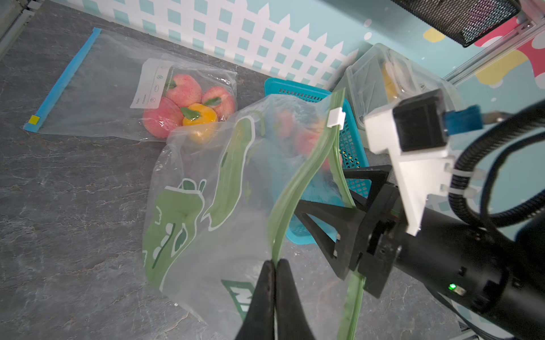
1. Give the depth of the table at x=74, y=191 relative to the camera.
31.3 centimeters.
2. From the camera, how far is the surface at x=410, y=163?
12.6 centimeters.
3. What's the distance from my viewpoint to the surface at x=149, y=29?
50.9 centimeters.
